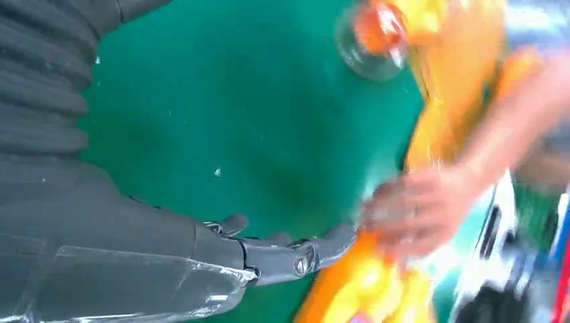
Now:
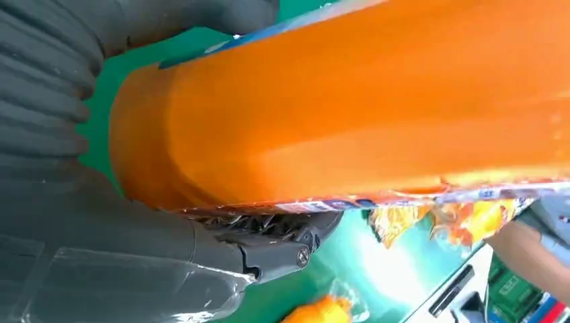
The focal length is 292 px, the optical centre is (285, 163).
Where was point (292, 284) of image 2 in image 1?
hidden
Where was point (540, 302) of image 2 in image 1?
[559, 221]
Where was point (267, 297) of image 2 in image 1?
hidden
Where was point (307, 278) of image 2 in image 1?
hidden
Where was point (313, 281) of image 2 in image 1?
hidden
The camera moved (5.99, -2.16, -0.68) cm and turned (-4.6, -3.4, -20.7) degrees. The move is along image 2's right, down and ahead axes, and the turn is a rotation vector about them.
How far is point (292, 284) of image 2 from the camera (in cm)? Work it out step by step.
Match in image 1: hidden, so can't triangulate
Estimated depth ≈ 37.1 cm
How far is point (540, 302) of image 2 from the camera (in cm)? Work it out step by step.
Match in image 1: (559, 221)
Lens distortion: small
With the camera's turn undone = (559, 221) rotated by (4.6, 3.4, 20.7) degrees = (549, 298)
Parallax in x = 549 - 540 = 9 px, too small to triangulate
Estimated depth ≈ 209.8 cm
